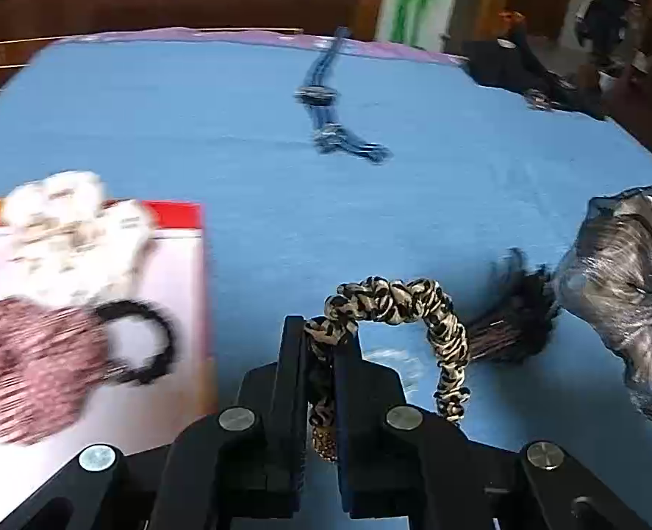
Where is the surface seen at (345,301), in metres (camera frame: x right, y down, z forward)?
(0.005, 0.009, 0.114)

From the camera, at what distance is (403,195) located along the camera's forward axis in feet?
1.22

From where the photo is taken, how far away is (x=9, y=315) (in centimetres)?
18.0

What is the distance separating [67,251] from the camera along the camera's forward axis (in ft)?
0.72

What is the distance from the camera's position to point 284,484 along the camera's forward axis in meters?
0.07

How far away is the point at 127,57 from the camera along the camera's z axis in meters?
0.50

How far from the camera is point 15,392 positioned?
0.530ft

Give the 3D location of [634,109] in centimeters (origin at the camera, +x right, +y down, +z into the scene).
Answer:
(206.2, -96.5, 235.3)

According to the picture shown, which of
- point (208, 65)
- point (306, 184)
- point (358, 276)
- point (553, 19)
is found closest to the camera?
point (358, 276)

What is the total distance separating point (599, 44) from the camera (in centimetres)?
231.1

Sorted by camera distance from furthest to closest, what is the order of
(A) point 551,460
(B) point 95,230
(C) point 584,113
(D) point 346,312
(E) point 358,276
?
(C) point 584,113, (E) point 358,276, (B) point 95,230, (D) point 346,312, (A) point 551,460

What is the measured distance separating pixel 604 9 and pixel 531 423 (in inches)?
115.69

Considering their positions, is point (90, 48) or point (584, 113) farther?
point (584, 113)

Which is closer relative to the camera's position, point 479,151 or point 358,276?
point 358,276

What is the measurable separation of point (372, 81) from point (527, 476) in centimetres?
55.2

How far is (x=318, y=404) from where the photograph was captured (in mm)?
112

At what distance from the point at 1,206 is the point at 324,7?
0.68m

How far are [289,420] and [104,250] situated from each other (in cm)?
18.5

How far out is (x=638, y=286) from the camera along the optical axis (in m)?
0.13

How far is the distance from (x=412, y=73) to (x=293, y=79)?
0.19 metres

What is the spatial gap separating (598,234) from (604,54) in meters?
3.17

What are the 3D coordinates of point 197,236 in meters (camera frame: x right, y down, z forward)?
(-0.085, -0.018, 0.290)

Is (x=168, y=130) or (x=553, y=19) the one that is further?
(x=553, y=19)
